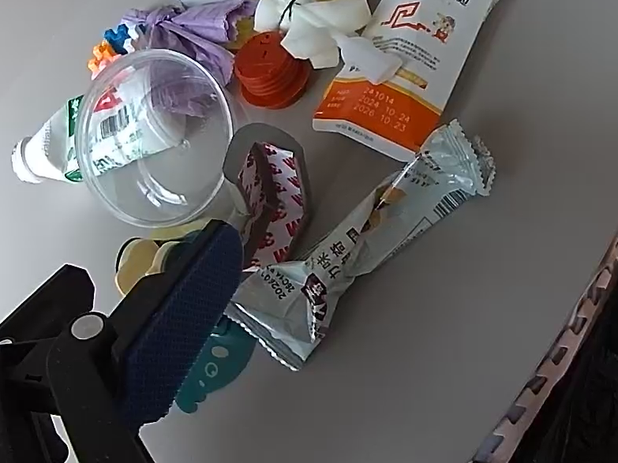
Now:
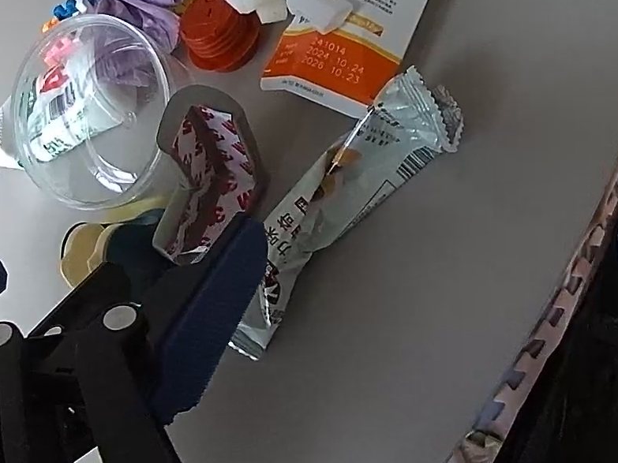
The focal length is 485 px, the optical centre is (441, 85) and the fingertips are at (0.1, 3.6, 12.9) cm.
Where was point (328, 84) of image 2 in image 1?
[378, 129]
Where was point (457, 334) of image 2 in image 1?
[478, 357]
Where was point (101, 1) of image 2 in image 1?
[153, 31]
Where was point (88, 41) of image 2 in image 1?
[142, 69]
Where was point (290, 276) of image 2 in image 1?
[335, 297]
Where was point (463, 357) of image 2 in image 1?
[482, 378]
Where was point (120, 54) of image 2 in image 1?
[177, 85]
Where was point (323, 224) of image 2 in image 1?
[366, 253]
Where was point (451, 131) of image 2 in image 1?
[485, 177]
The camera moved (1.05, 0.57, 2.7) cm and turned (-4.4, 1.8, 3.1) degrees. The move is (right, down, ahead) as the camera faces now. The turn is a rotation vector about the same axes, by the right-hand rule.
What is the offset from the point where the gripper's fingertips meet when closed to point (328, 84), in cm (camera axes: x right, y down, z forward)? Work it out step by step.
Match in image 1: (378, 129)
Lens distortion: small
With the camera's turn undone = (378, 129) rotated by (4.4, -1.8, -3.1) degrees = (364, 96)
Disparity in x = 364 - 328 = 36 px
Pixels from centre = 364 - 441 = -77 px
Depth = (focal length * move right - pixels from centre * move ahead) / disparity = (485 * 1.05 - (-77) * 2.7) / 36 = (509.25 - (-207.9)) / 36 = 717.15 / 36 = 19.9 cm
Right of the camera = (x - centre x) * depth / focal length = (328 - 441) * 19.9 / 485 = -4.6 cm
Down from the camera = (y - centre y) * depth / focal length = (84 - 85) * 19.9 / 485 = 0.0 cm
Offset = (right, down, depth) - fingertips = (-4.6, 0.0, 19.9) - (0.1, 3.6, 12.9) = (-4.7, -3.6, 7.0) cm
Is that point where the fingertips would close? no
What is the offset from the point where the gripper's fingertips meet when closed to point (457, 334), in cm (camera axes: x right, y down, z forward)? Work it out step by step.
Match in image 1: (478, 357)
Lens distortion: too large to triangulate
Depth by eye: about 16.2 cm
Right of the camera: about 0.6 cm
Down from the camera: about 9.2 cm
Offset = (right, down, depth) - fingertips = (0.6, 9.2, 16.2) - (0.1, 3.6, 12.9) = (0.5, 5.6, 3.3) cm
Is that point where the fingertips would close? no
